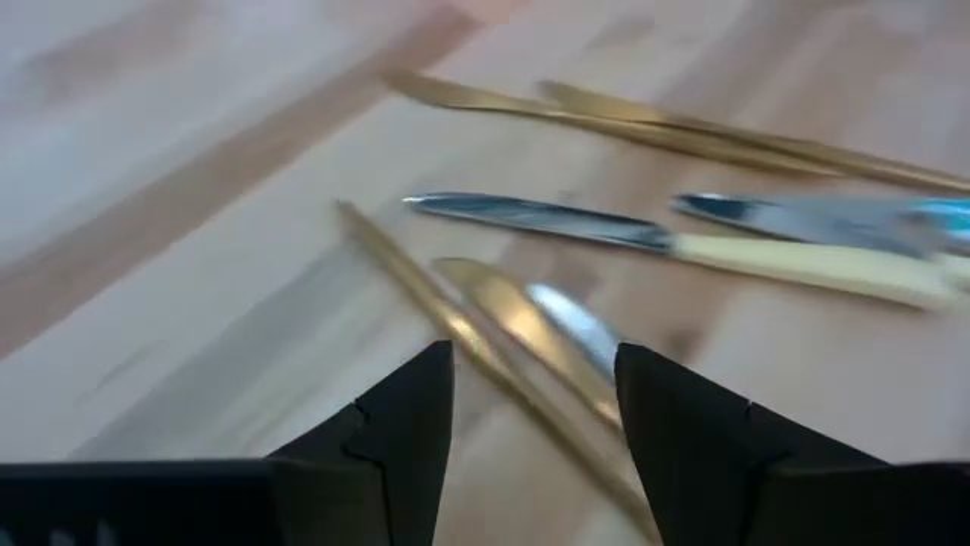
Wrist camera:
- Own-frame vertical end effector shift toward the blade seen at column 503, row 211: up
- the blade seen at column 503, row 211 distance from lens (inches): 7.8
- forward end effector travel left to the yellow handle seen at column 884, row 275 (inches): 3.1
- the yellow handle seen at column 884, row 275 sideways correction (inches): 5.5 right
- the blade seen at column 503, row 211 sideways distance from gripper (inches): 0.2 left
